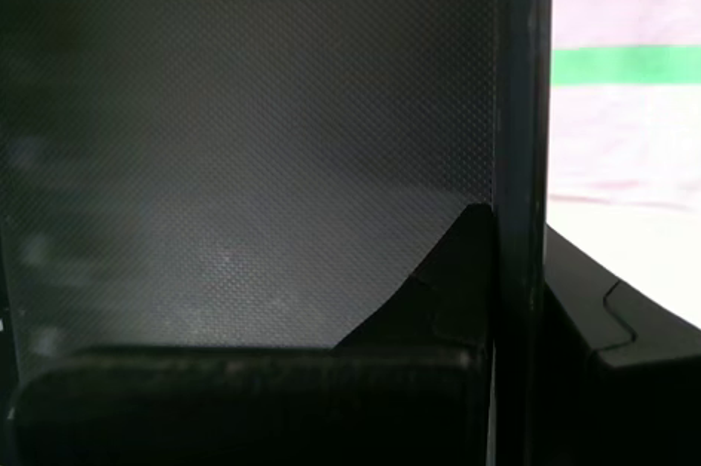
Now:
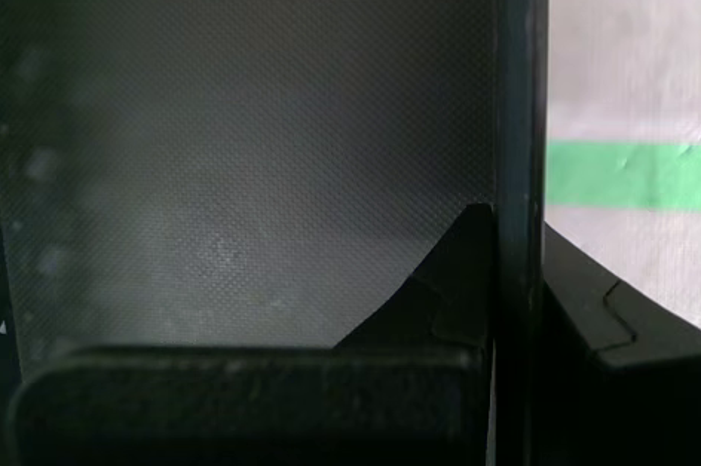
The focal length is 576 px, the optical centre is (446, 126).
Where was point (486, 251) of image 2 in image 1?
on the gripper
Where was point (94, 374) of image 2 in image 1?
on the gripper
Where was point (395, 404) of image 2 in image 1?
on the gripper
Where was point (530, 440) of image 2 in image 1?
on the gripper
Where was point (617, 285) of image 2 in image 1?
on the gripper
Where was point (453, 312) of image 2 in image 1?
on the gripper
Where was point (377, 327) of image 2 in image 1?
on the gripper
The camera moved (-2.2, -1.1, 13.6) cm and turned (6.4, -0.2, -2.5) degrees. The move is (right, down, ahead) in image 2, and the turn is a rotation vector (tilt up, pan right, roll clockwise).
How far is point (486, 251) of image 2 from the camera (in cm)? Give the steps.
In image 1: it moves with the camera, so can't triangulate
Depth by eye ≈ 8.2 cm
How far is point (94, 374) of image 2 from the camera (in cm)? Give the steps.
In image 1: it moves with the camera, so can't triangulate
Depth by eye ≈ 3.4 cm
